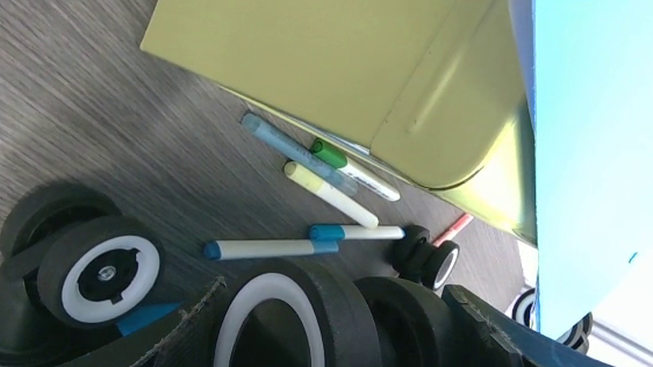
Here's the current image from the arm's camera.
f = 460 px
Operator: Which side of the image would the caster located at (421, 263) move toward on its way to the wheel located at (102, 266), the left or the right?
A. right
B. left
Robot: B
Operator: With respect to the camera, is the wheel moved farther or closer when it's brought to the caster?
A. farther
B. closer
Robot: A
